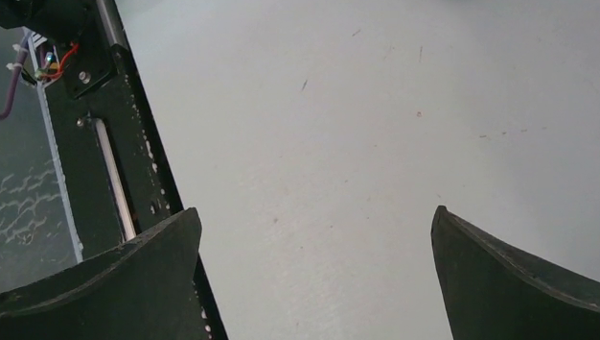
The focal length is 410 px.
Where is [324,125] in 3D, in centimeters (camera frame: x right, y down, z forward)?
(2.4, -4.2, 39.2)

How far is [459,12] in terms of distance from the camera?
367mm

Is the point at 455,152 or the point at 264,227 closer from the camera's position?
the point at 455,152

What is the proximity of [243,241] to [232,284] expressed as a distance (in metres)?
0.041

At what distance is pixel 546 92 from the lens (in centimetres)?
32.6

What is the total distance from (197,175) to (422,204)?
0.227 meters

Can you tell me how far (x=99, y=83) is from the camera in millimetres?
500

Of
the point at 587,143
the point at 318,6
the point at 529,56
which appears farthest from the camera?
the point at 318,6

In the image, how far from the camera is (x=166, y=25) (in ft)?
1.616

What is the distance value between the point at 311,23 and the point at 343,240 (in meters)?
0.220

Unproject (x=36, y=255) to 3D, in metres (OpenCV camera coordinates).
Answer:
(-0.300, 0.098, 0.482)

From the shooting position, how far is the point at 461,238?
117 mm

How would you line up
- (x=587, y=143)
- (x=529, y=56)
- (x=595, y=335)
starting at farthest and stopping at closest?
(x=529, y=56), (x=587, y=143), (x=595, y=335)

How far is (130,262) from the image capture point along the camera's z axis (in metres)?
0.097

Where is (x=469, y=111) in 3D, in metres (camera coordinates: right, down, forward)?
(0.144, -0.049, 0.345)

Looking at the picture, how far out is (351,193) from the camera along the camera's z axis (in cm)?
36.8

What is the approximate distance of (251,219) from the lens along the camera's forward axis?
1.310 ft

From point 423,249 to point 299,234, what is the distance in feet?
0.362

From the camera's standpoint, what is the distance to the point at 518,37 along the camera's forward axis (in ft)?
1.126

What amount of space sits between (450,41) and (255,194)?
0.229 m

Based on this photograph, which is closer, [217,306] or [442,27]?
[442,27]

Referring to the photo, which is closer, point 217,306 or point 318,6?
point 217,306

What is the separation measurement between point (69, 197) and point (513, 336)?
0.504m
